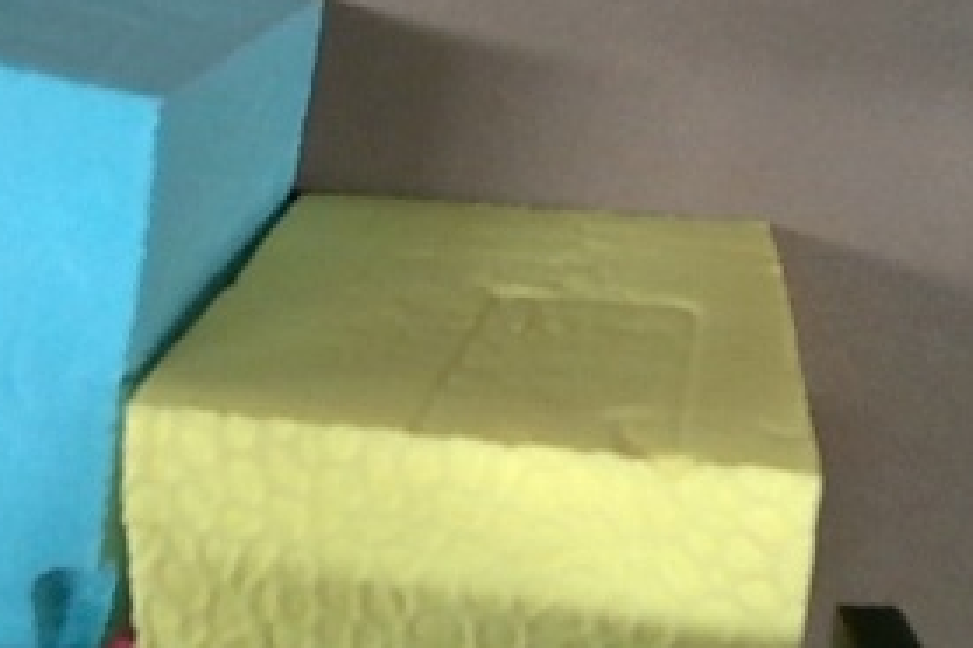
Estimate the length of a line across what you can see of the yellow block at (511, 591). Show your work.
Real size ≈ 5.8 cm
Opposite edges: (134, 591), (810, 591)
Apparent size = 810 - 134 = 676 px
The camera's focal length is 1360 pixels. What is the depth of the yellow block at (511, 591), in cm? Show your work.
Depth = focal length * real size / apparent size = 1360 * 5.8 / 676 = 11.7 cm
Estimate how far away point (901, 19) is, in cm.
16.0
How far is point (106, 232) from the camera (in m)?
0.12
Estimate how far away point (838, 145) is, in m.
0.17
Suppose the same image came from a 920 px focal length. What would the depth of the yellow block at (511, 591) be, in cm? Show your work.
Depth = focal length * real size / apparent size = 920 * 5.8 / 676 = 7.9 cm
